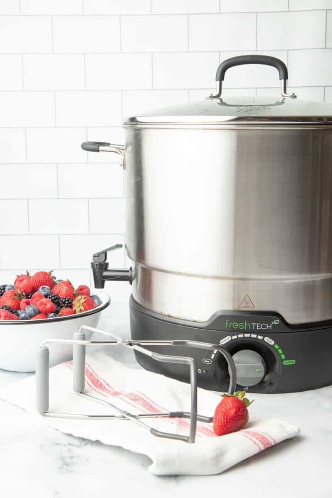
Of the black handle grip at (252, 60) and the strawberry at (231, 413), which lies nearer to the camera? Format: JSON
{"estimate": "strawberry"}
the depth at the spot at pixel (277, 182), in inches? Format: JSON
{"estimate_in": 41.2}
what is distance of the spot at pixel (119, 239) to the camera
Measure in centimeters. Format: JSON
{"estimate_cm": 172.9}
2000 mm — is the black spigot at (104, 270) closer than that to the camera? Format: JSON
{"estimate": true}
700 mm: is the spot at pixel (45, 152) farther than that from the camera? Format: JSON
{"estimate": true}
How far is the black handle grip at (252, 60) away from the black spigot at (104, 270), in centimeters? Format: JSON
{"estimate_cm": 33.3}
